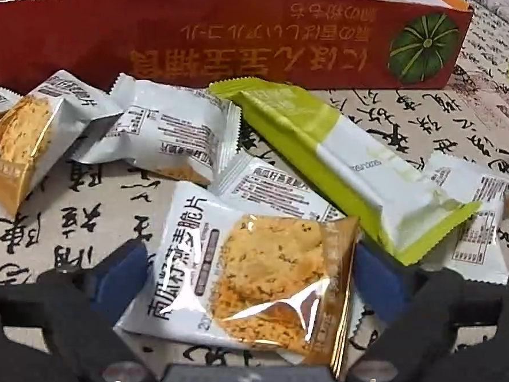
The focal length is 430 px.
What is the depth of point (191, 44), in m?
0.25
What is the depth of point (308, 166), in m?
0.20
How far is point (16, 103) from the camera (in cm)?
21.9
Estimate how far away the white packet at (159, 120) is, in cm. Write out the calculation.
Actual size ≈ 4.4 cm
Opposite edges: (150, 170), (166, 84)
Size in pixels = √((166 - 150)² + (170 - 84)²) = 87 px
Depth = focal length · actual size / size in pixels = 430 · 4.4 / 87 = 21.7 cm
